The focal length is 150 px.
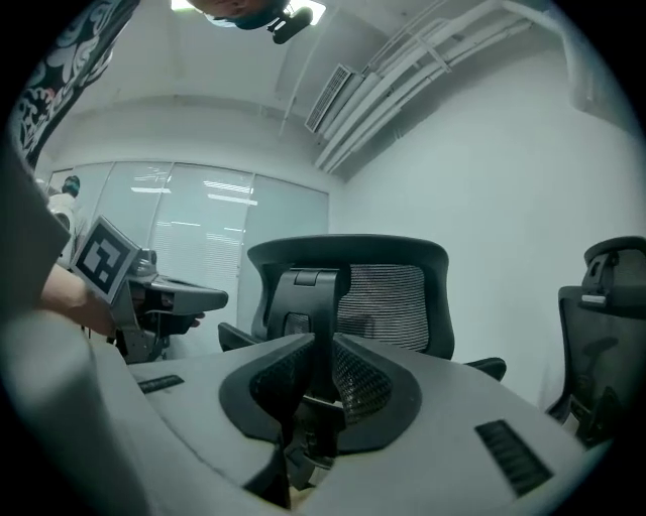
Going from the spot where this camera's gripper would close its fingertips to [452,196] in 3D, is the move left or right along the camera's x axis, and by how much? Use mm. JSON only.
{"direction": "right", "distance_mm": 959}

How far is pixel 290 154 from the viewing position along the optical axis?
1880 mm

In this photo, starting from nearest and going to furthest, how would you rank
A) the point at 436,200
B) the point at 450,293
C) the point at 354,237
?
the point at 354,237
the point at 450,293
the point at 436,200

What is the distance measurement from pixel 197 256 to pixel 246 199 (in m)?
0.834

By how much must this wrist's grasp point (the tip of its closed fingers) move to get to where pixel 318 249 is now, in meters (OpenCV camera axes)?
(0.002, -0.059, 0.038)

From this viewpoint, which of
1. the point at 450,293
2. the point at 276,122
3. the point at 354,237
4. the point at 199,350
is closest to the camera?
the point at 354,237

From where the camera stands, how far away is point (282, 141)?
6.003ft

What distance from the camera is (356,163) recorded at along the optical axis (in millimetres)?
2016

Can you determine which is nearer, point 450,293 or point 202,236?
point 450,293

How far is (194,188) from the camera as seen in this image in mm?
1320

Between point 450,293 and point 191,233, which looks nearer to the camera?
point 450,293

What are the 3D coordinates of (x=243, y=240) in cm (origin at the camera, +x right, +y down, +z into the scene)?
(-87.2, -16.9, 154.9)

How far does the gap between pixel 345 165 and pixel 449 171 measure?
1.709 metres

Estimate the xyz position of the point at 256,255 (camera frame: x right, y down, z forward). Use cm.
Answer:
(-9.2, 0.0, 20.0)

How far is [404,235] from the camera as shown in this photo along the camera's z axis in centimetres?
127.2

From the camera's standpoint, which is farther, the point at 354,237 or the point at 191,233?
the point at 191,233

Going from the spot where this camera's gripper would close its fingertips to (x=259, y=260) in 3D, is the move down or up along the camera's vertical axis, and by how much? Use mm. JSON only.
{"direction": "up", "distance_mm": 46}

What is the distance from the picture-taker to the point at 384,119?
3.941 ft

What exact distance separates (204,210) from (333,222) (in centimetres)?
160.4

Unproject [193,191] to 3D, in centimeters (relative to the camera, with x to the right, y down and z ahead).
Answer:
(-144.9, -71.1, 131.5)

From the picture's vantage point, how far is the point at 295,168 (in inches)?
74.79

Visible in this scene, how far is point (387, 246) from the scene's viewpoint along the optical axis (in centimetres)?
13.0

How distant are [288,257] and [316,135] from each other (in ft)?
8.680

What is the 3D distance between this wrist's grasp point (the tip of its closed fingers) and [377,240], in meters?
0.088

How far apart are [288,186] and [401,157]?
137.1 cm

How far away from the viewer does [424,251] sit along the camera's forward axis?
0.129m

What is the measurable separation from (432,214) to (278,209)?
1.605 metres
